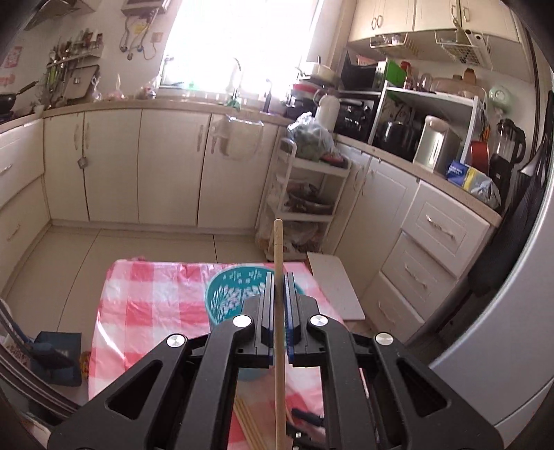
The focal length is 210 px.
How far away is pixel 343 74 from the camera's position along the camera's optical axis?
114.3 centimetres

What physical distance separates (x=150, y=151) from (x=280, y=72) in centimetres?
119.4

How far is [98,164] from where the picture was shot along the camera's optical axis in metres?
0.834

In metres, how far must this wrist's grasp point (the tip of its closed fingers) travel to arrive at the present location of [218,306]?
0.188

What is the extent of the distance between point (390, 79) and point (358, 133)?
1.513 feet

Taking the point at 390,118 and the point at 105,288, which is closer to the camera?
the point at 105,288

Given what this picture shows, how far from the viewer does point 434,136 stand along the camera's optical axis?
79.1cm

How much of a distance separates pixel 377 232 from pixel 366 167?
0.334 metres

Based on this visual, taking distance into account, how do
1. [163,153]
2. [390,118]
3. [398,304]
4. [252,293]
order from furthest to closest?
1. [390,118]
2. [163,153]
3. [398,304]
4. [252,293]

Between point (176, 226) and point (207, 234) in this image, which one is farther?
point (207, 234)

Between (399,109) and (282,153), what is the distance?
0.919 metres

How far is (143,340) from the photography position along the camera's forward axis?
277mm

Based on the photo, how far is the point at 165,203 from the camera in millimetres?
1106

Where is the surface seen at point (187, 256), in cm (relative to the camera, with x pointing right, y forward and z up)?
(-49.5, 111.4, -17.7)

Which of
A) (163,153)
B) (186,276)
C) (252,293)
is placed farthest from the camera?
(163,153)

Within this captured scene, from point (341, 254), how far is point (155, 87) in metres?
1.560

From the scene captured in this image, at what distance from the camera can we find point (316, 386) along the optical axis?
286 millimetres

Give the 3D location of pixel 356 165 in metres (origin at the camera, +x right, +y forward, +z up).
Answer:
(0.434, 1.053, 0.316)

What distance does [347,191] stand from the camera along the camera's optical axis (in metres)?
1.119

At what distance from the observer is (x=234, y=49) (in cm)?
121.1

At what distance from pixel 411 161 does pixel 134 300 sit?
53.72 inches

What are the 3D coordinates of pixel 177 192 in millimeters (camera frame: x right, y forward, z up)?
(-552, 1097, 179)

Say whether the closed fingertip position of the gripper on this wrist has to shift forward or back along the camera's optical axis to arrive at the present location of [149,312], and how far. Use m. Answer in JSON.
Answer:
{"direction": "forward", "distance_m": 0.201}

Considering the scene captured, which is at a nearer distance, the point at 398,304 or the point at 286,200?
the point at 398,304

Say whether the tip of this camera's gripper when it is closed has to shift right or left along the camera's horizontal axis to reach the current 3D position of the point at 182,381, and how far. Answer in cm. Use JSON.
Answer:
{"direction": "left", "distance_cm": 3.1}

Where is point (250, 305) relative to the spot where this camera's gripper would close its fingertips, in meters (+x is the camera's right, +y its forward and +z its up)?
(-0.011, -0.038, -0.003)

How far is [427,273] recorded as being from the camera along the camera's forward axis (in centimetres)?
64.6
